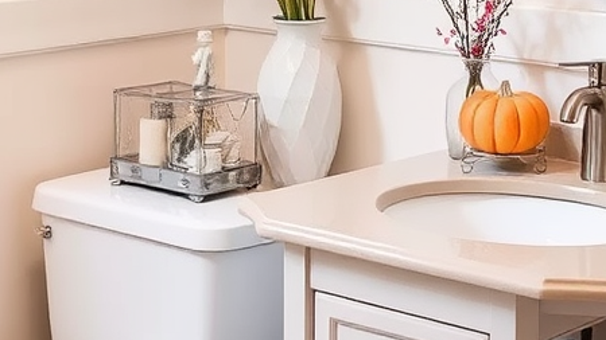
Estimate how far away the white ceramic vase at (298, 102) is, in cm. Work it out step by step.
Edges: (285, 19), (300, 183)
Real span ≈ 27.3 cm
Span in pixels = √((300 − 285)² + (183 − 19)²) = 165 px
Focal length ≈ 1550 px
Distance from the camera = focal length × real span / span in pixels = 1550 × 27.3 / 165 = 256.5 cm
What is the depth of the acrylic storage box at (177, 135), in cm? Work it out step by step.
Edges: (114, 141), (259, 141)
Real span ≈ 22.9 cm
Span in pixels = 259 − 114 = 145 px
Distance from the camera = focal length × real span / span in pixels = 1550 × 22.9 / 145 = 244.8 cm
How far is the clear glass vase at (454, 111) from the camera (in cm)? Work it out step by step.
Edges: (474, 56), (450, 158)
Real span ≈ 15.9 cm
Span in pixels = √((474 − 450)² + (158 − 56)²) = 105 px
Distance from the camera = focal length × real span / span in pixels = 1550 × 15.9 / 105 = 234.7 cm
